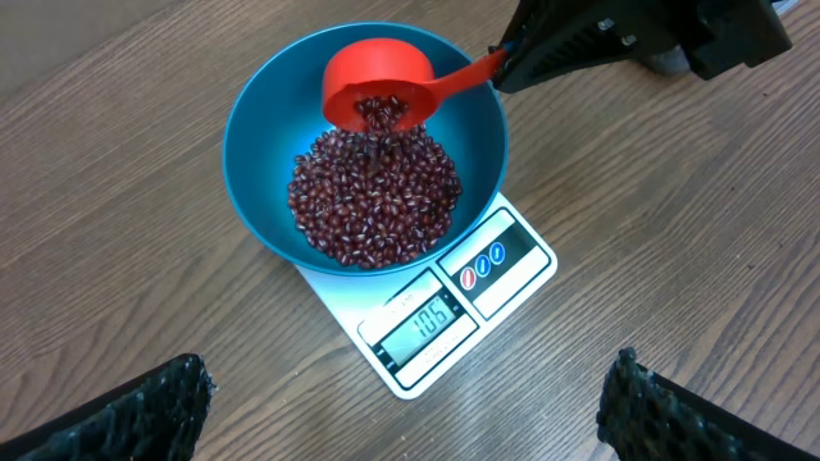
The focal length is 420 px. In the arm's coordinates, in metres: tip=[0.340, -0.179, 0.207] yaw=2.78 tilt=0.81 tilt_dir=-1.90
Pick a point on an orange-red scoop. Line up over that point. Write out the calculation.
Orange-red scoop: at (379, 65)
Going straight down, the gripper lands at: (418, 383)
Error right in the image ≈ -0.018 m
Error up in the image ≈ 0.145 m
Image right, in the arm's axes = (cos(yaw), sin(yaw)) = (cos(2.78), sin(2.78)) = (-0.935, 0.354)
Image up, in the arm's axes = (-sin(yaw), cos(yaw)) = (-0.354, -0.935)
Move = error right × image right + error up × image up = -0.018 × (-0.935, 0.354) + 0.145 × (-0.354, -0.935) = (-0.034, -0.142) m
Goal = tip + move = (0.340, -0.179) + (-0.034, -0.142) = (0.306, -0.321) m
Length of the move = √((-0.034)² + (-0.142)²) = 0.146 m
Lined up before moving (within 0.02 m)? 0.146 ≥ 0.02, so no
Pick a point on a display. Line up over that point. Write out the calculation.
Display: at (426, 324)
Going straight down, the gripper lands at: (418, 383)
Error right in the image ≈ 0.005 m
Error up in the image ≈ 0.038 m
Image right, in the arm's axes = (cos(yaw), sin(yaw)) = (cos(2.78), sin(2.78)) = (-0.935, 0.354)
Image up, in the arm's axes = (-sin(yaw), cos(yaw)) = (-0.354, -0.935)
Move = error right × image right + error up × image up = 0.005 × (-0.935, 0.354) + 0.038 × (-0.354, -0.935) = (-0.018, -0.034) m
Goal = tip + move = (0.340, -0.179) + (-0.018, -0.034) = (0.322, -0.213) m
Length of the move = √((-0.018)² + (-0.034)²) = 0.038 m
Lined up before moving (within 0.02 m)? 0.038 ≥ 0.02, so no
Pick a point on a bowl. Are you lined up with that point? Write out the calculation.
Bowl: at (277, 122)
Going straight down, the gripper lands at: (418, 383)
Error right in the image ≈ -0.097 m
Error up in the image ≈ 0.166 m
Image right, in the arm's axes = (cos(yaw), sin(yaw)) = (cos(2.78), sin(2.78)) = (-0.935, 0.354)
Image up, in the arm's axes = (-sin(yaw), cos(yaw)) = (-0.354, -0.935)
Move = error right × image right + error up × image up = -0.097 × (-0.935, 0.354) + 0.166 × (-0.354, -0.935) = (0.032, -0.190) m
Goal = tip + move = (0.340, -0.179) + (0.032, -0.190) = (0.372, -0.369) m
Length of the move = √(0.032² + (-0.190)²) = 0.193 m
Lined up (within 0.02 m)? 0.193 ≥ 0.02, so no
